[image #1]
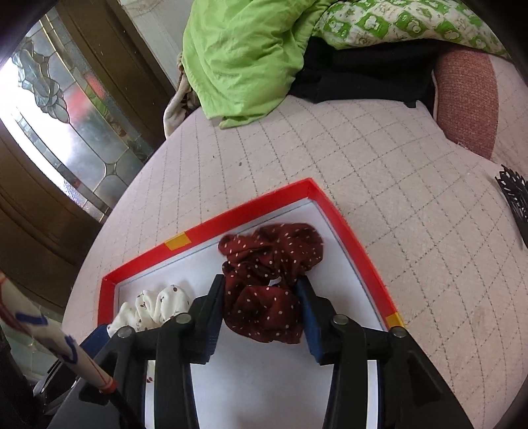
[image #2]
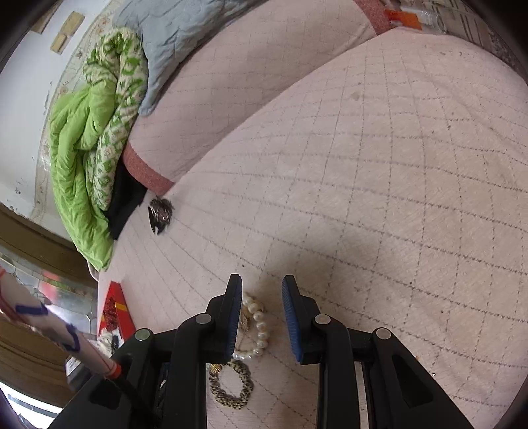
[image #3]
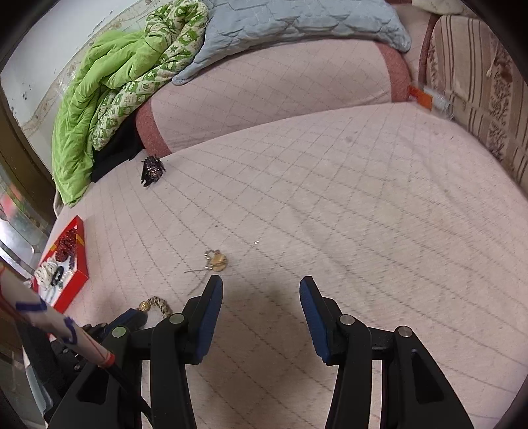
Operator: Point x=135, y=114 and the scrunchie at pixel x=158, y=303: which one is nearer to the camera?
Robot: The scrunchie at pixel x=158, y=303
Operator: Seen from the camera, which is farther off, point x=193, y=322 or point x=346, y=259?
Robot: Point x=346, y=259
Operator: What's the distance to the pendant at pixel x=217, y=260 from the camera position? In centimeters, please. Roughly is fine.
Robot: About 22 centimetres
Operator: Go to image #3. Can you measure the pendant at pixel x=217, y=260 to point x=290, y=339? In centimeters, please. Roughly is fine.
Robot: About 11 centimetres
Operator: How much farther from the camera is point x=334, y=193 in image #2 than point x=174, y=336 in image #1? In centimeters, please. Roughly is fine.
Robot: 12 centimetres
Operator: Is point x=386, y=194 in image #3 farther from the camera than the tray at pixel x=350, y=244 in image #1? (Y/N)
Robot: Y
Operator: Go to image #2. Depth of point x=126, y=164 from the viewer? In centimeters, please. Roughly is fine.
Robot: About 45 centimetres
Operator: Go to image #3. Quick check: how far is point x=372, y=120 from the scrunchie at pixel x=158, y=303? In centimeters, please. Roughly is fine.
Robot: About 48 centimetres
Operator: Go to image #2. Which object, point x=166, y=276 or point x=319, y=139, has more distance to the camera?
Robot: Point x=166, y=276
